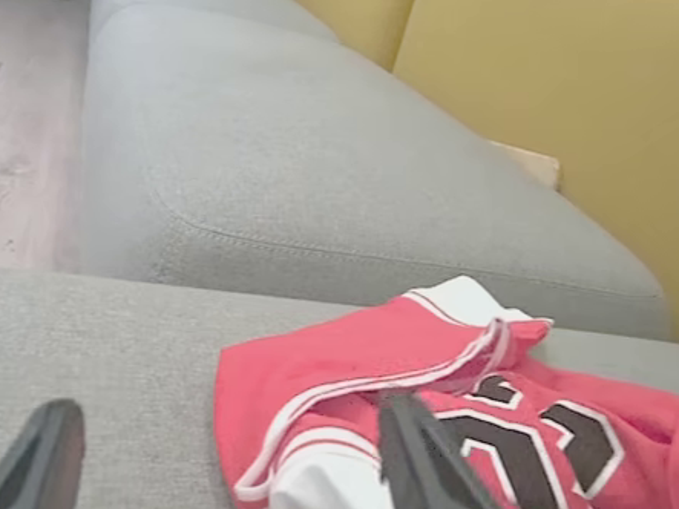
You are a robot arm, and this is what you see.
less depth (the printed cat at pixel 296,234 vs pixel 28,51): Not in view.
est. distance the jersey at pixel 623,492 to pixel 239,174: 494 mm.
